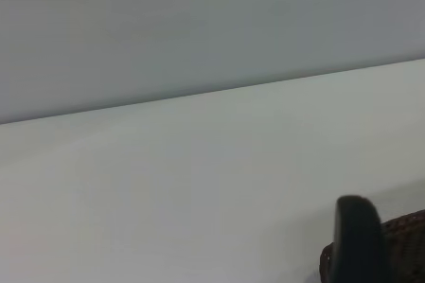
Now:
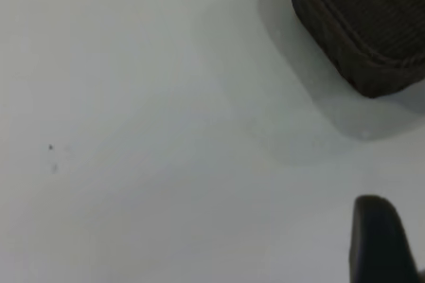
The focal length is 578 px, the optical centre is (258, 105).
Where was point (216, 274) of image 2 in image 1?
out of view
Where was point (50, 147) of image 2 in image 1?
out of view
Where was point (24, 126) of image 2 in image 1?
out of view
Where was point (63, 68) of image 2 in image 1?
out of view
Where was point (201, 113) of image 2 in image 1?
out of view
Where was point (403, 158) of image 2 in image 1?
out of view
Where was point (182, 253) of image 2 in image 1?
out of view
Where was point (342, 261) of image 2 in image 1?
out of view
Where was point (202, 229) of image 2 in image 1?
out of view
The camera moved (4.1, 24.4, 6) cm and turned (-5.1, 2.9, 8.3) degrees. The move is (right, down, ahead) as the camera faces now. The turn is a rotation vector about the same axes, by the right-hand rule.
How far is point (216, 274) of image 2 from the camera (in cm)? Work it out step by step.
In image 1: out of view, so can't triangulate
Depth ≈ 44.5 cm
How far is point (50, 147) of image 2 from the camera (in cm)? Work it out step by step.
In image 1: out of view, so can't triangulate
Depth ≈ 50.7 cm
